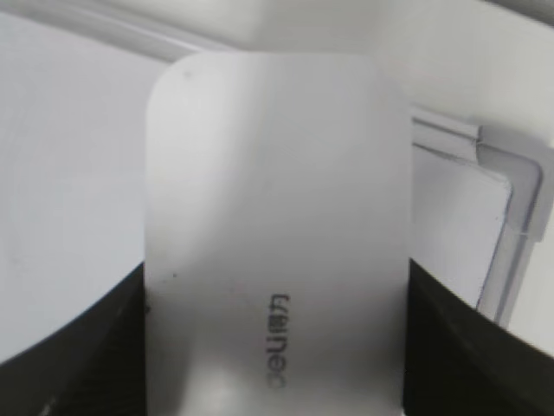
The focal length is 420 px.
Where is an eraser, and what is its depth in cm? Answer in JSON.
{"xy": [275, 235], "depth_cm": 9.4}
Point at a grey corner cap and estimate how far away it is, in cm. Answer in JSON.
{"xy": [525, 165], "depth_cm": 22.7}
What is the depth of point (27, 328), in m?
0.215
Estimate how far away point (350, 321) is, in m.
0.095
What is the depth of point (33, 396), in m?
0.060
